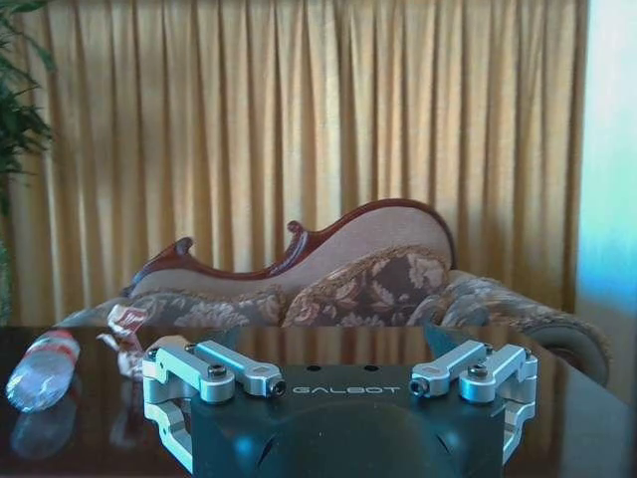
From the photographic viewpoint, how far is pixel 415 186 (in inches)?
98.50

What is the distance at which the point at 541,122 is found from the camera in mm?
2454

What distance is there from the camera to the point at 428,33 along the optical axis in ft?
7.913

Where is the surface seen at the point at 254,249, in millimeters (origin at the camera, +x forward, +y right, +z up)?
(2509, -385, -52)

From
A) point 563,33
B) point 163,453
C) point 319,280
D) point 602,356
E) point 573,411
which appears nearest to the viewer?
point 163,453

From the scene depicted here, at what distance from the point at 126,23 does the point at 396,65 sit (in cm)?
169.8

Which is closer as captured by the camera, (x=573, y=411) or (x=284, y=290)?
(x=573, y=411)

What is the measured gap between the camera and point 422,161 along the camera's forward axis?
248.5cm

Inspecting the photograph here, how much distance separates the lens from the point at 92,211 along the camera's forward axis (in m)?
2.505

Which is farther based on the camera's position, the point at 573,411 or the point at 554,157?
the point at 554,157

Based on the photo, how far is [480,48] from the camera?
2.413m

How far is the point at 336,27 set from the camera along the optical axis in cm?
237.7

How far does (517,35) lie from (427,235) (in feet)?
5.048

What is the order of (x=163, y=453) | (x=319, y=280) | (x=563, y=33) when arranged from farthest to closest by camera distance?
(x=563, y=33)
(x=319, y=280)
(x=163, y=453)

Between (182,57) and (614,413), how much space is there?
104.36 inches

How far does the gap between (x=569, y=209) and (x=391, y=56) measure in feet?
4.892

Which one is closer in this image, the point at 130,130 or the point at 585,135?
the point at 585,135

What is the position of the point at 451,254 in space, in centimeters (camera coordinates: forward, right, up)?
(193.8, 68.4, -6.5)

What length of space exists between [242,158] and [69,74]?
120.6cm

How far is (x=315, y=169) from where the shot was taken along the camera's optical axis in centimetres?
247.1

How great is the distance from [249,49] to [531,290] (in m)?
2.374

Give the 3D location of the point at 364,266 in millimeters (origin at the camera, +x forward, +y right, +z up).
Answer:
(1711, 222, -110)

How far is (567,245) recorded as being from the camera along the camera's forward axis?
2.474 meters
